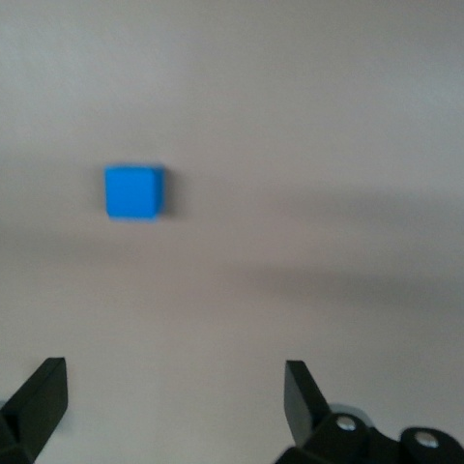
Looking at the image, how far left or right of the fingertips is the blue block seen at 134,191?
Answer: 5.4 cm to the left
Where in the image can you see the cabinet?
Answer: not in the image
